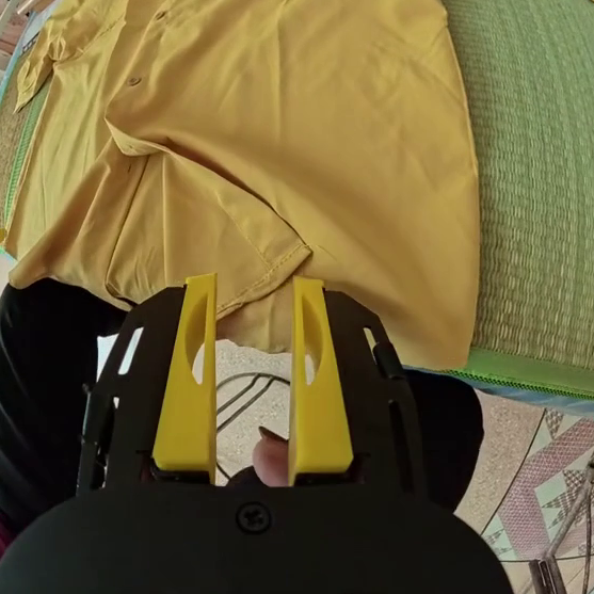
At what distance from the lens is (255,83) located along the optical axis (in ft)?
0.865

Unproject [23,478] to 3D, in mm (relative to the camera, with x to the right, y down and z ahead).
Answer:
(-411, 291, 291)

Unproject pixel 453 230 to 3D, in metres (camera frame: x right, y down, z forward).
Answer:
(0.121, -0.049, 0.212)

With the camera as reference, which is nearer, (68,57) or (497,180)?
(497,180)

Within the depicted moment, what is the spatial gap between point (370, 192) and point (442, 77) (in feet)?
0.437

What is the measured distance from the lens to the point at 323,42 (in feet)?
0.793

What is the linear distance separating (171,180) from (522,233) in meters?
0.331

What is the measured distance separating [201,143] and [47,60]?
2.007 feet

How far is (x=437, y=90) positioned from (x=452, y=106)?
0.021m

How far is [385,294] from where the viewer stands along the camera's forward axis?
22.3 centimetres

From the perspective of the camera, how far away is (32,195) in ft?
1.273

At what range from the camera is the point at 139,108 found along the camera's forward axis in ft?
0.957

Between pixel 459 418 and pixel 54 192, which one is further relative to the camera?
pixel 54 192

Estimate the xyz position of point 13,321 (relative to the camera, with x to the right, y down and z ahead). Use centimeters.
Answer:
(-47.5, 4.6, 36.3)

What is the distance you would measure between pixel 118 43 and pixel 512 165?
1.760ft

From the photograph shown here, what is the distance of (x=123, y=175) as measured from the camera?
0.303m

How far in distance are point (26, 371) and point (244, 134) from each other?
485 mm

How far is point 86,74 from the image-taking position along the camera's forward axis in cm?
34.8

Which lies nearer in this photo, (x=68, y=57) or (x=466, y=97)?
(x=466, y=97)

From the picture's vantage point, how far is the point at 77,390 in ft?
1.259

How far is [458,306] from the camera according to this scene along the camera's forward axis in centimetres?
21.1
